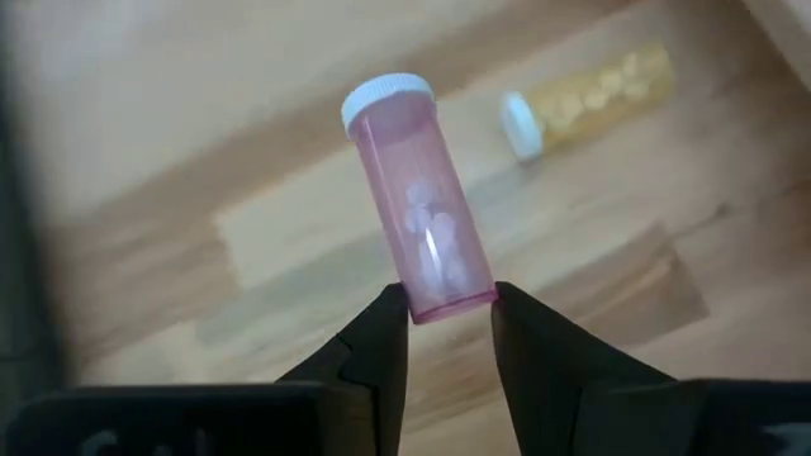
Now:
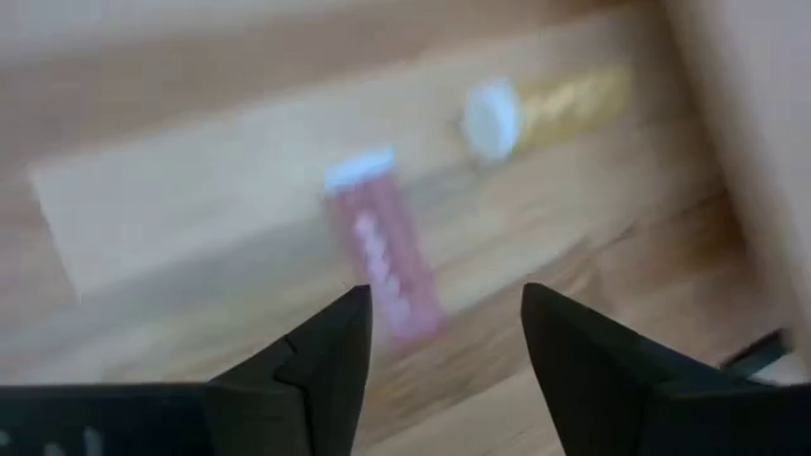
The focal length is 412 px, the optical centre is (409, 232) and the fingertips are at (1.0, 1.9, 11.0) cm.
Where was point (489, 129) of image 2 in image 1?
[517, 134]
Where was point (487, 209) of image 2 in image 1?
[540, 206]
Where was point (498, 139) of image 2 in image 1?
[522, 140]
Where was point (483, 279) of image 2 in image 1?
[541, 271]
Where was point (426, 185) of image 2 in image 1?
[479, 189]
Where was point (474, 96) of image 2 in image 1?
[503, 107]
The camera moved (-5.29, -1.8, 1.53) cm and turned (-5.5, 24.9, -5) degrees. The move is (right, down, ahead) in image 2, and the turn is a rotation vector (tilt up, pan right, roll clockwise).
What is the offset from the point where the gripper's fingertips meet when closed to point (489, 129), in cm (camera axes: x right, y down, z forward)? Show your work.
Same point in image 1: (517, 134)
Lens distortion: small
With the camera's turn undone = (517, 134) rotated by (5.5, -24.9, 5) degrees = (345, 95)
Parallax in x = 345 - 489 = -144 px
Pixels from centre = 345 - 409 = -64 px
Depth = (focal length * move right - pixels from centre * move ahead) / parallax = (412 * (-5.29) - (-64) * 1.53) / (-144) = (-2179.48 - (-97.92)) / (-144) = -2081.56 / (-144) = 14.5 cm
Right of the camera = (x - centre x) * depth / focal length = (489 - 409) * 14.5 / 412 = 2.8 cm
Down from the camera = (y - centre y) * depth / focal length = (129 - 232) * 14.5 / 412 = -3.6 cm
Offset = (right, down, depth) - fingertips = (2.8, -3.6, 14.5) - (1.0, 1.9, 11.0) = (1.8, -5.5, 3.5) cm
Would the fingertips close on that exact spot? no
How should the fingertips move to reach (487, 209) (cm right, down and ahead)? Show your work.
Same point in image 1: (540, 206)
Lens distortion: small
With the camera's turn undone = (540, 206) rotated by (5.5, -24.9, 5) degrees = (360, 171)
Parallax in x = 360 - 487 = -127 px
Pixels from centre = 360 - 409 = -49 px
Depth = (focal length * move right - pixels from centre * move ahead) / parallax = (412 * (-5.29) - (-49) * 1.53) / (-127) = (-2179.48 - (-74.97)) / (-127) = -2104.51 / (-127) = 16.6 cm
Right of the camera = (x - centre x) * depth / focal length = (487 - 409) * 16.6 / 412 = 3.1 cm
Down from the camera = (y - centre y) * depth / focal length = (209 - 232) * 16.6 / 412 = -0.9 cm
Offset = (right, down, depth) - fingertips = (3.1, -0.9, 16.6) - (1.0, 1.9, 11.0) = (2.1, -2.8, 5.6) cm
Would the fingertips close on that exact spot? no
